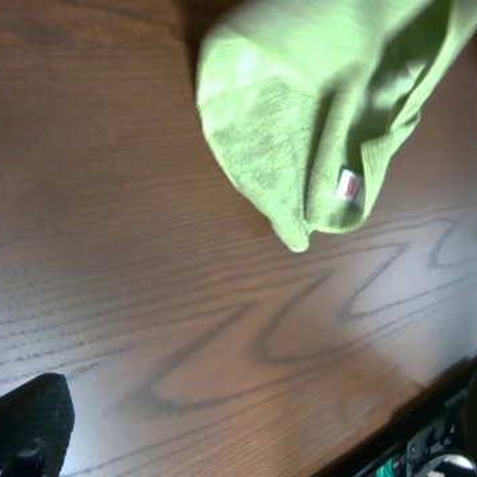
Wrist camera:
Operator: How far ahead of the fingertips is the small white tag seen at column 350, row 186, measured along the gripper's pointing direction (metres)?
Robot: ~0.232 metres
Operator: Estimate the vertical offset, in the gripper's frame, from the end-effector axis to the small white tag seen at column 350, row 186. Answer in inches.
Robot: down 1.3 inches
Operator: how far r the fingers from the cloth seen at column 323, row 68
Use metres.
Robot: ~0.244 metres
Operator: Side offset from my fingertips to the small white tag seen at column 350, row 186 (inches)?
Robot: right 2.6 inches
